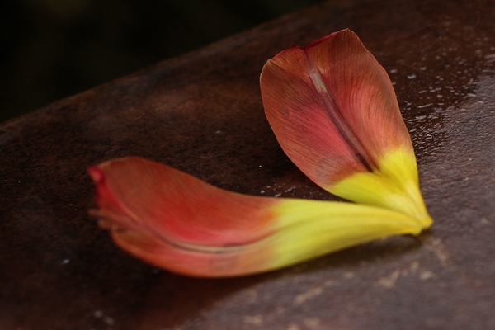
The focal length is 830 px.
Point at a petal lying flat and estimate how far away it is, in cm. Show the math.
Position in the image: (225, 222)
Edge pixels: (91, 212), (418, 232)
Size in the image = √((418 - 91)² + (232 - 212)²) = 328 px
Actual size ≈ 6.5 cm
Depth = focal length · actual size / size in the image = 830 · 6.5 / 328 = 16.4 cm
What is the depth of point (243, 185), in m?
0.196
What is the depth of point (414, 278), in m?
0.163
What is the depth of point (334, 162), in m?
0.186
